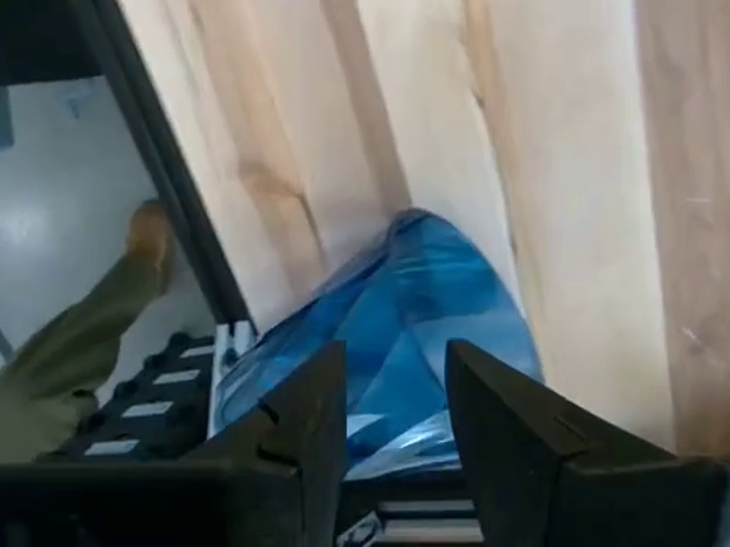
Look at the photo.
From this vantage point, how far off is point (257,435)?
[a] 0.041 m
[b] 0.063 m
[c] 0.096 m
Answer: b
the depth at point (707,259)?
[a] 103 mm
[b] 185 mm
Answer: b
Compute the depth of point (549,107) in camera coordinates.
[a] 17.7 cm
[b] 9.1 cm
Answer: a
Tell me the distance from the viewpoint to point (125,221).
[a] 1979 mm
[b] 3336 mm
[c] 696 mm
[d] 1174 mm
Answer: d
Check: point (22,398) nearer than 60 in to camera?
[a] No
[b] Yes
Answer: b
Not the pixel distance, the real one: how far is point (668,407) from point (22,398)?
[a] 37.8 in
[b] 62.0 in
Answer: a
